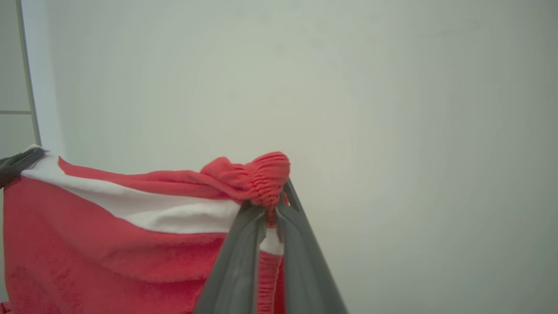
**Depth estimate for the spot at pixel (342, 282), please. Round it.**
Depth: 50 cm.

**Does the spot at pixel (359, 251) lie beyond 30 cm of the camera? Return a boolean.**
true

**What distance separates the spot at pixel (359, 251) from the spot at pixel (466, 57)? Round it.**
That's roughly 45 cm.

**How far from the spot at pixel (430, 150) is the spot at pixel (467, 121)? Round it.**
Approximately 8 cm.

